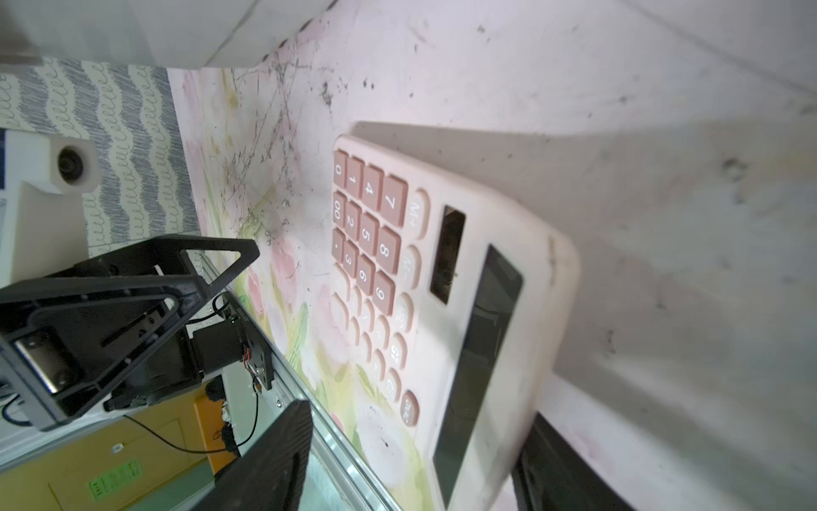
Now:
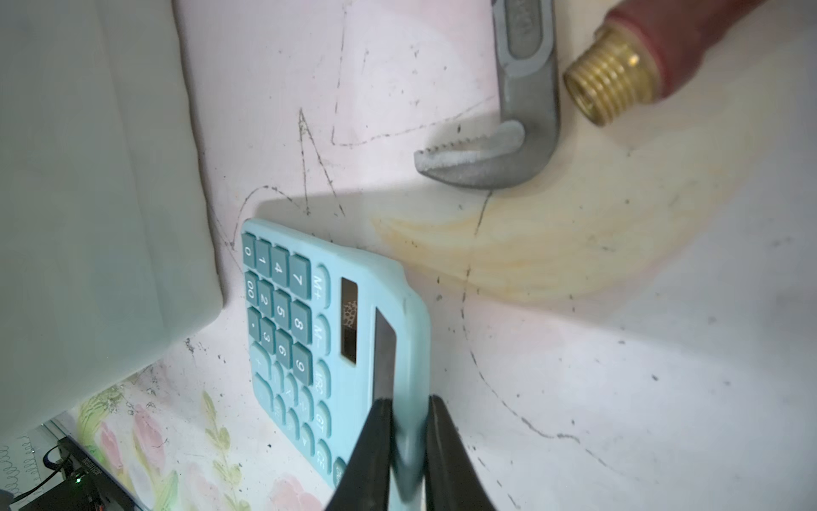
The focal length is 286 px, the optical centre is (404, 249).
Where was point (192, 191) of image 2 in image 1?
out of view
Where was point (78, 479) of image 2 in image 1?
[233, 321]
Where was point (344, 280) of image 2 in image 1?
moved
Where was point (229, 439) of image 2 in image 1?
hidden
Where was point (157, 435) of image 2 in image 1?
[290, 261]
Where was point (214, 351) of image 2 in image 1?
[359, 76]
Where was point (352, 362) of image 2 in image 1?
moved
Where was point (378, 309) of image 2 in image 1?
moved
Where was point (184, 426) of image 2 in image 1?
[316, 235]
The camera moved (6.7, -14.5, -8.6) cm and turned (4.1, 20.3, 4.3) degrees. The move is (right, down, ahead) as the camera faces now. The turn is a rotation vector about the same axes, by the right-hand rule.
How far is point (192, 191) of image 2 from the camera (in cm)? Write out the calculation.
In image 1: out of view, so can't triangulate
Depth ≈ 17.6 cm
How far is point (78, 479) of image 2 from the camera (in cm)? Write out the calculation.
In image 1: (233, 321)
Lens distortion: small, but non-square pixels can throw off triangulation
Depth ≈ 40.4 cm
